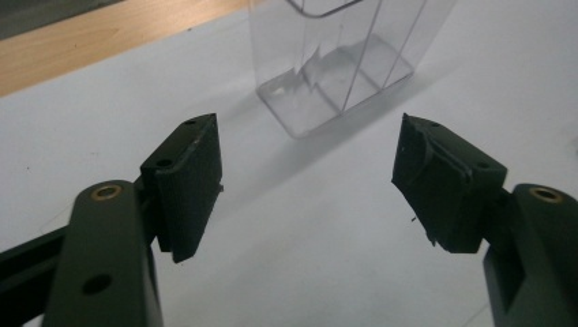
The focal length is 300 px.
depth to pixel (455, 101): 23.3 centimeters.
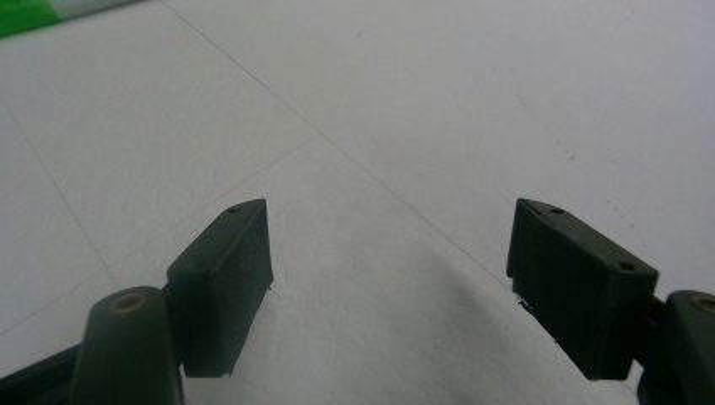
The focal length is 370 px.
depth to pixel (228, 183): 14.1 centimeters.
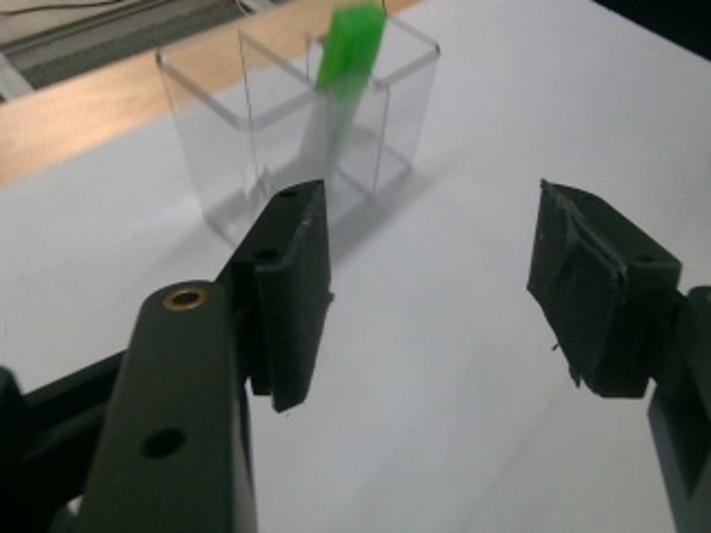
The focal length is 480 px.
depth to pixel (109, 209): 28.3 centimeters.
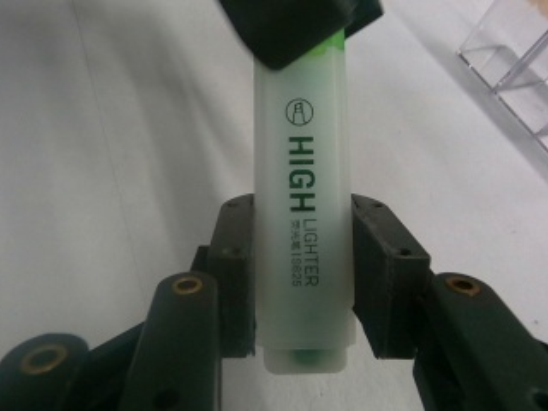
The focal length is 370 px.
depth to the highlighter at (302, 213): 9.1 centimeters.
